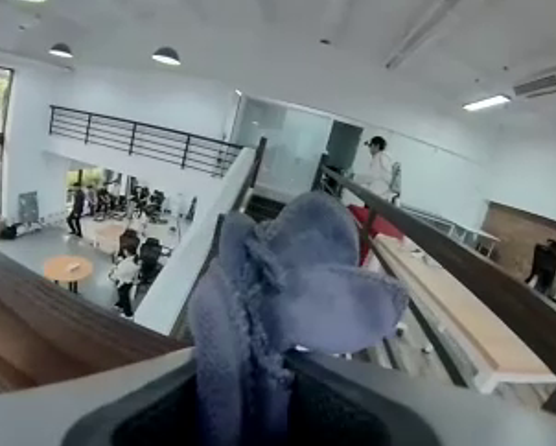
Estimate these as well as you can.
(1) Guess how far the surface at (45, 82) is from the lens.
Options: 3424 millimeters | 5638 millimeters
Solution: 5638 millimeters
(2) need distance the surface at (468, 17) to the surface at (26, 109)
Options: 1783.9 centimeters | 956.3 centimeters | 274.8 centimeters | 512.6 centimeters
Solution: 956.3 centimeters
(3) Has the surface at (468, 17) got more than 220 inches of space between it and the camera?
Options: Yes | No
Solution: No
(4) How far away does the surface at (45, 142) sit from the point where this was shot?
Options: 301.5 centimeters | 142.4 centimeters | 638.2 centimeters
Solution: 638.2 centimeters
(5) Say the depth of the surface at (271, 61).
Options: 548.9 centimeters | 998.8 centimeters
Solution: 548.9 centimeters
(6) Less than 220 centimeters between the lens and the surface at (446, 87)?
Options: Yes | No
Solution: No
